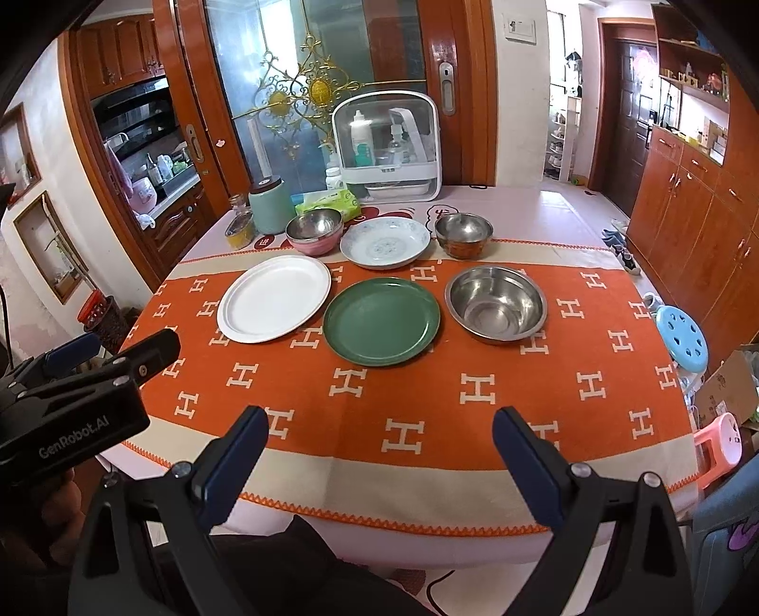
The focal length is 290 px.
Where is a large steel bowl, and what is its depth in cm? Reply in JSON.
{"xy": [496, 303], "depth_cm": 43.7}
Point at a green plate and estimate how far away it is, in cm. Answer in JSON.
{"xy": [382, 321], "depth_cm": 44.2}
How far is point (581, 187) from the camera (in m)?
2.402
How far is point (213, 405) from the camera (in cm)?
37.8
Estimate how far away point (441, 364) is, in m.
0.385
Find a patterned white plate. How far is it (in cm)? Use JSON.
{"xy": [384, 242], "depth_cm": 58.4}
